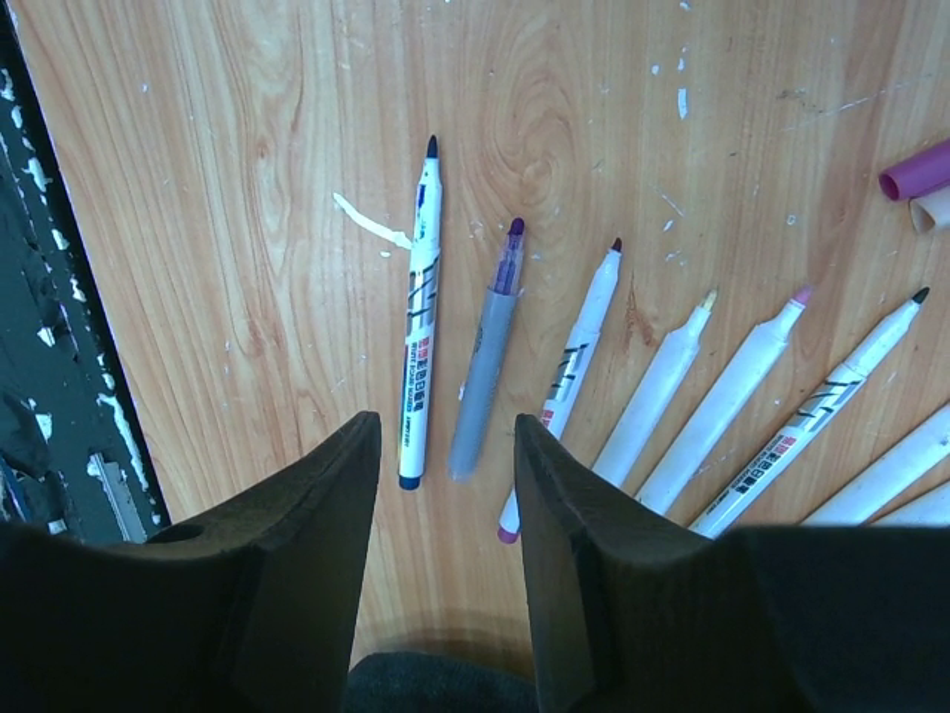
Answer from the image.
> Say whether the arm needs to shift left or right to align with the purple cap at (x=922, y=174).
right
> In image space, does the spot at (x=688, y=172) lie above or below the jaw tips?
above
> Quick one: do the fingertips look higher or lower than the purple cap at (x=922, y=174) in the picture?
lower
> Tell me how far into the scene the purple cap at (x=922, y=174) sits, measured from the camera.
about 0.174 m
